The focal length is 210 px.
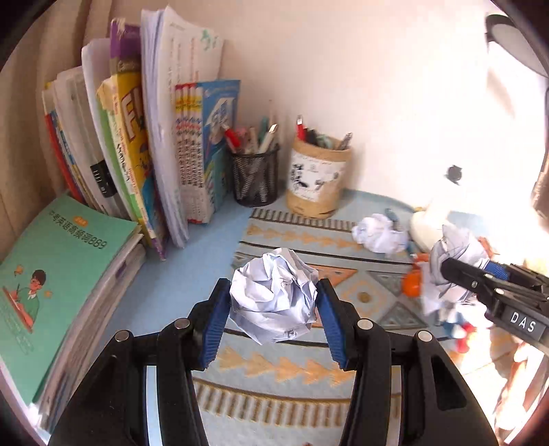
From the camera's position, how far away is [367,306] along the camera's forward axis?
0.219 metres

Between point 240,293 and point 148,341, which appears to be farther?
point 240,293

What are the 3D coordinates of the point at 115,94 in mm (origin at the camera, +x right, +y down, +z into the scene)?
(-133, -115, 114)

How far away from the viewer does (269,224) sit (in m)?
0.323

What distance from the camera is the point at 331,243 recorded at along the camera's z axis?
11.77 inches

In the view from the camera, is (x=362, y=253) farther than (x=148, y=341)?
Yes

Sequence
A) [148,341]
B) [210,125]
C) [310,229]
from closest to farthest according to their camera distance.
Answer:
1. [148,341]
2. [210,125]
3. [310,229]

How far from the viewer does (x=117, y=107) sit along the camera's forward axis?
0.405ft

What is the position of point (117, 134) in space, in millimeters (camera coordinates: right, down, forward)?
(-143, -88, 141)

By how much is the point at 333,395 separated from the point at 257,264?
0.151m

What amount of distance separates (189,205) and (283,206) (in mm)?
158

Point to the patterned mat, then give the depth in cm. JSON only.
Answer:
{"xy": [301, 363], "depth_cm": 16.9}

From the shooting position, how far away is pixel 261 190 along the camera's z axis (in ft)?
1.168

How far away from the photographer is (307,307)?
10.3 cm

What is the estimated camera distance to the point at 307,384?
0.500ft

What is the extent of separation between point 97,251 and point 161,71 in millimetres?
206

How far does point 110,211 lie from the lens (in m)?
0.227

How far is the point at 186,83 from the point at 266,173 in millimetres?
195

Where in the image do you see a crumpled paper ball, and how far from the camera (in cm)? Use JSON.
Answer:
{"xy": [273, 294], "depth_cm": 10.2}

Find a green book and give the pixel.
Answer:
(58,281)
